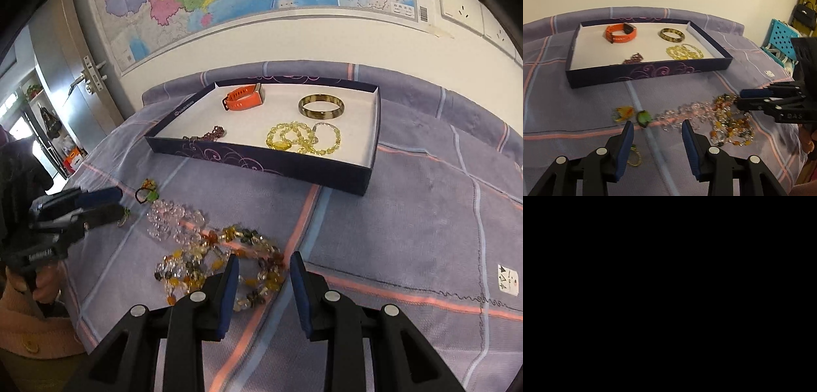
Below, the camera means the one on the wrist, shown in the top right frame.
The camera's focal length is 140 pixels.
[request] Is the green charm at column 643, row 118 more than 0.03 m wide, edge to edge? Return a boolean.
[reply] false
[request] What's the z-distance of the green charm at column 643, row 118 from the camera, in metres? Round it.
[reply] 0.16 m
